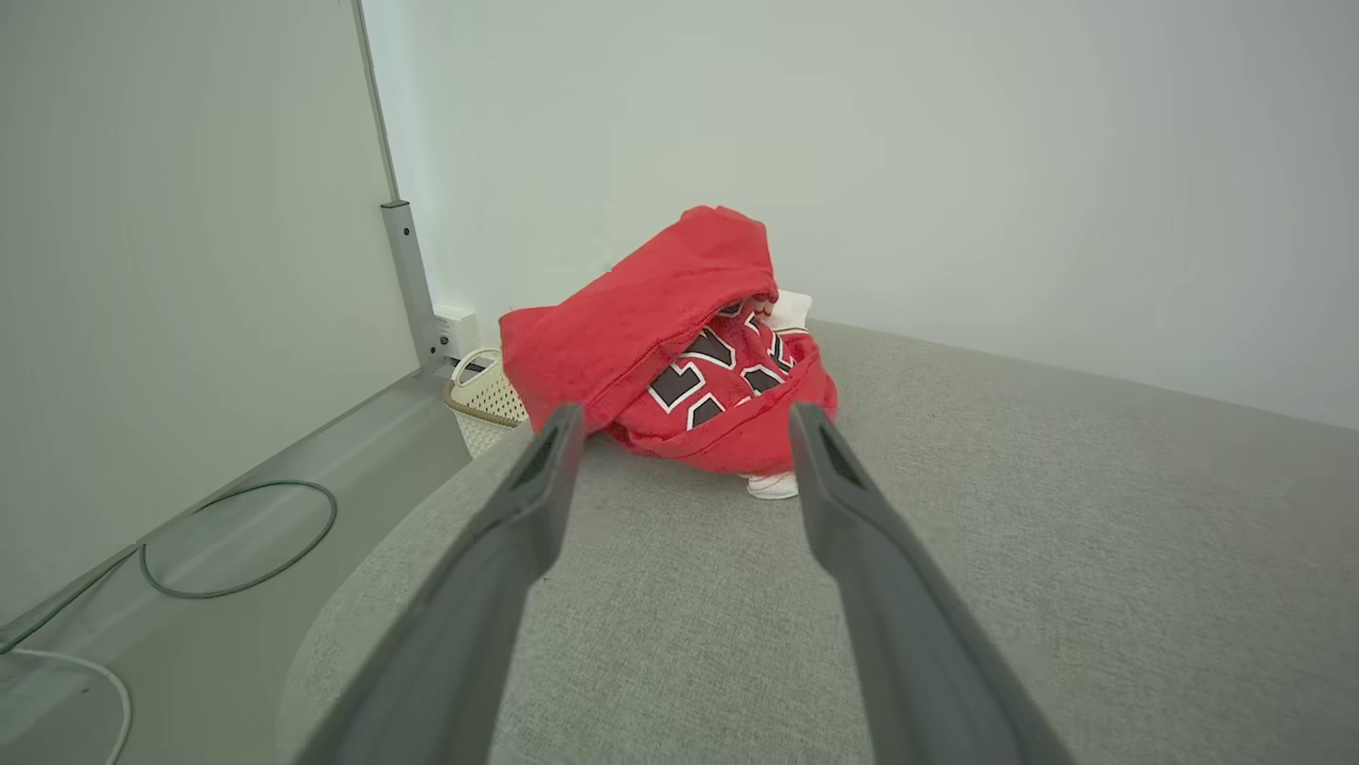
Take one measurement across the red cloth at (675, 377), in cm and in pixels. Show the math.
Actual span: about 13.8 cm
Endpoints: (616, 265), (725, 472)
Span in the image = sqrt((725 - 616)^2 + (472 - 265)^2) = 234 px
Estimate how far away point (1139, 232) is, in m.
0.51
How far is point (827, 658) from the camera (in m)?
0.21
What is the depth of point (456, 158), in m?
0.84
